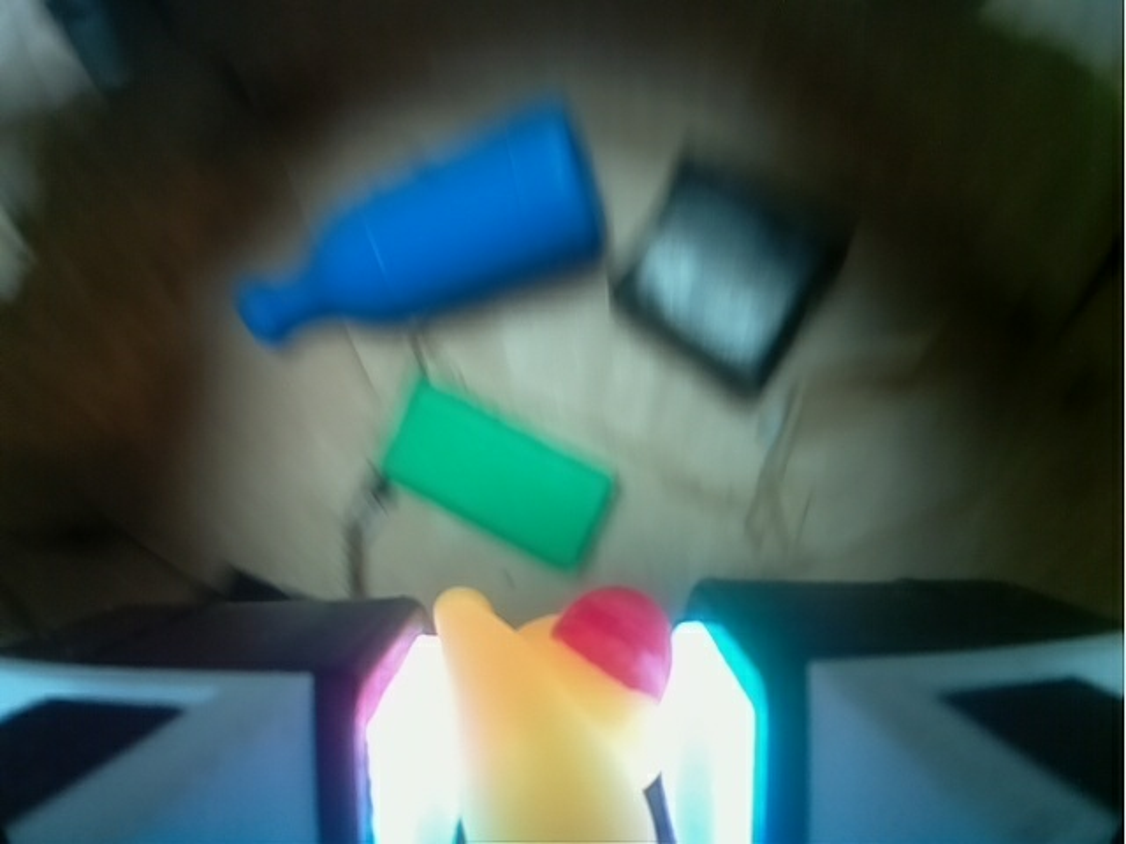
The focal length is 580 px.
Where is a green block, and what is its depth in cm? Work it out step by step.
Location: (514, 484)
Edges: (472, 523), (521, 430)
Apparent size = √((521 - 472)² + (523 - 430)²) = 105 px
Physical size ≈ 2.9 cm
Depth = focal length · physical size / apparent size = 580 · 2.9 / 105 = 16.0 cm
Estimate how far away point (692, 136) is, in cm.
15.6
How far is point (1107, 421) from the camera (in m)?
0.12
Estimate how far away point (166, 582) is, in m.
0.19
